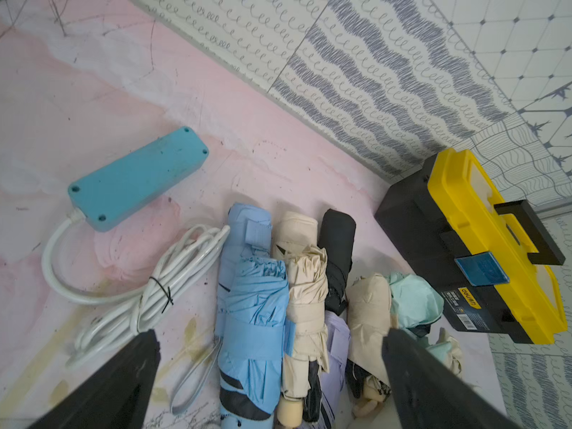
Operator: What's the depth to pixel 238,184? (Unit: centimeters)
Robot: Around 37.8 centimetres
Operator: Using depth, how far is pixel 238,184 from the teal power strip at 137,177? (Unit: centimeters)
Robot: Around 14.9 centimetres
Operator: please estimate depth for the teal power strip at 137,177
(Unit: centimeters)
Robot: Around 25.9 centimetres
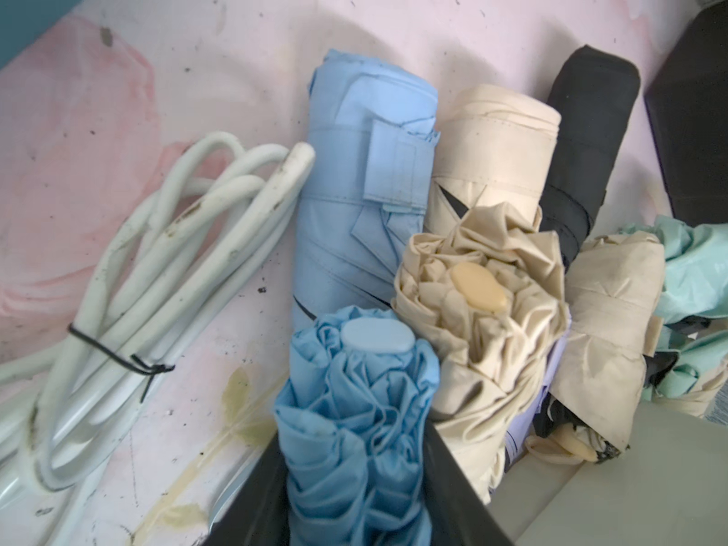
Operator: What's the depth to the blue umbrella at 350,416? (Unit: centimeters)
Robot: Around 7.3 centimetres
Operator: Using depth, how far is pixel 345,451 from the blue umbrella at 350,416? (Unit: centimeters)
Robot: Around 0.7 centimetres
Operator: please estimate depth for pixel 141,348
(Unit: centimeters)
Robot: Around 10.4 centimetres
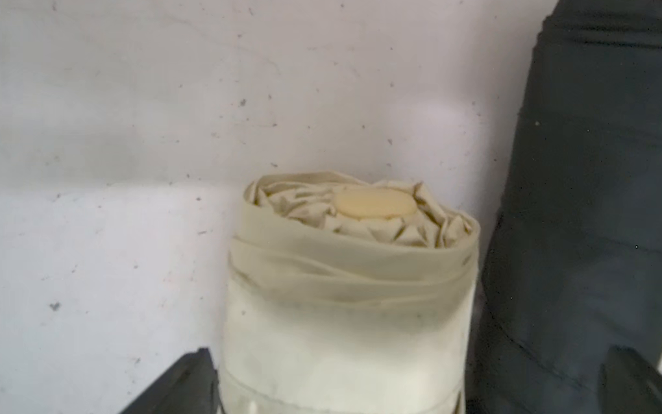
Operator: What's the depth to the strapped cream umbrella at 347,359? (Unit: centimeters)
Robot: Around 10.3 centimetres
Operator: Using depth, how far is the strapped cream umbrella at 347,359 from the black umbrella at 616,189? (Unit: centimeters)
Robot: Around 7.6 centimetres
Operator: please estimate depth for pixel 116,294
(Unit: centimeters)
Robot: Around 14.4 centimetres
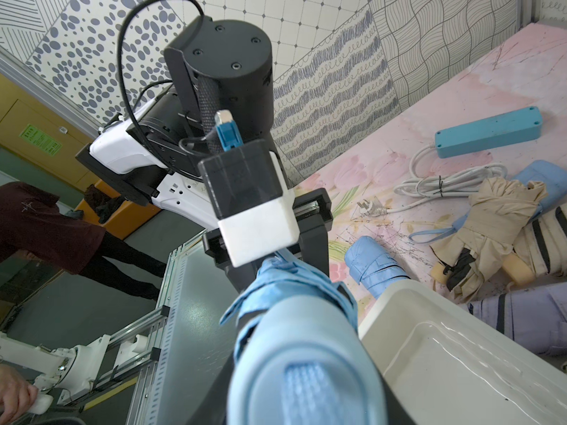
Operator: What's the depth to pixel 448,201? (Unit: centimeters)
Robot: Around 43.8 centimetres
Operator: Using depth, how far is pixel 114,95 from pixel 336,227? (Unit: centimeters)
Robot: Around 60.4 centimetres
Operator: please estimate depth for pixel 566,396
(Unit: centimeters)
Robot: Around 17.9 centimetres
